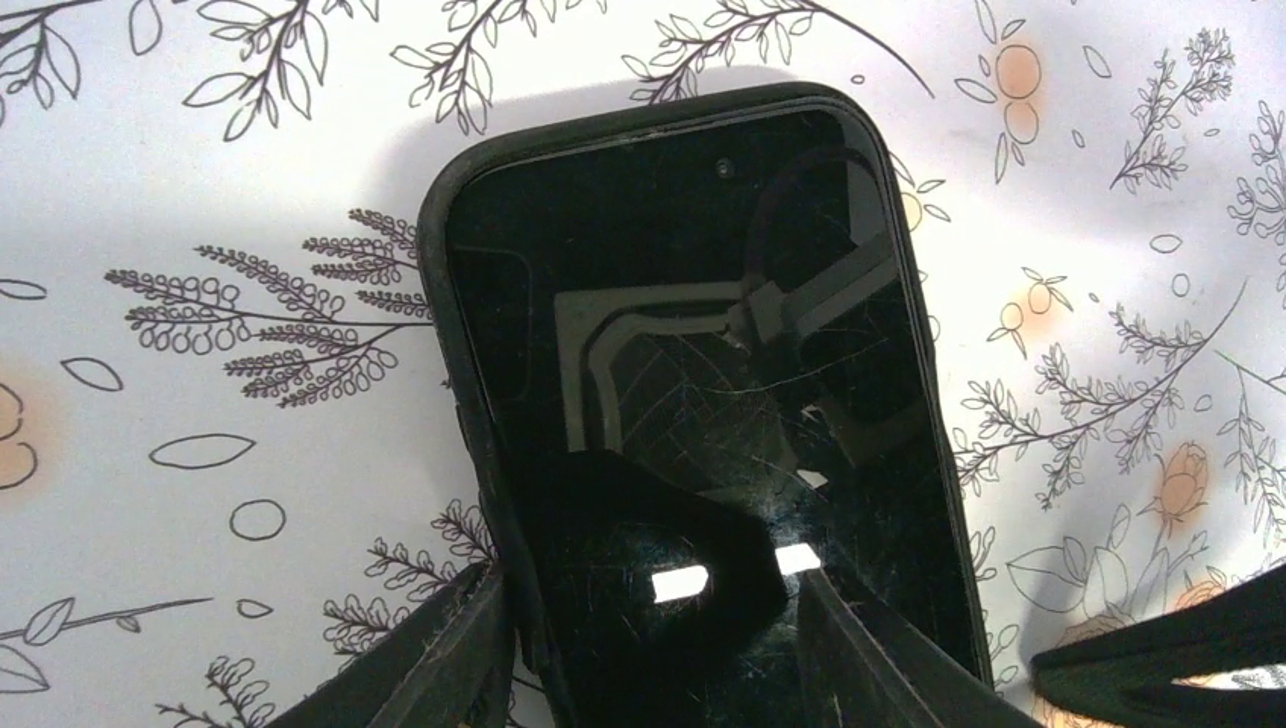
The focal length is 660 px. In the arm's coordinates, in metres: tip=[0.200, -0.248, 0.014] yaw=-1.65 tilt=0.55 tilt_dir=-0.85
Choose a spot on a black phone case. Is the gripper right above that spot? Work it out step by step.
Black phone case: at (640, 122)
Spot straight below the gripper: (658, 599)
Error right in the picture ≈ 0.000 m
Error up in the picture ≈ 0.068 m
Picture right, in the arm's axes = (cos(yaw), sin(yaw)) = (cos(-1.65), sin(-1.65)) = (-0.079, -0.997)
Picture up, in the arm's axes = (-sin(yaw), cos(yaw)) = (0.997, -0.079)
Move = error right · picture right + error up · picture up = 0.000 · (-0.079, -0.997) + 0.068 · (0.997, -0.079) = (0.068, -0.005) m
Target = tip + move = (0.200, -0.248) + (0.068, -0.005) = (0.268, -0.253) m
Length of the move = √(0.068² + (-0.005)²) = 0.068 m
Lined up (within 0.02 m)? 0.068 ≥ 0.02, so no
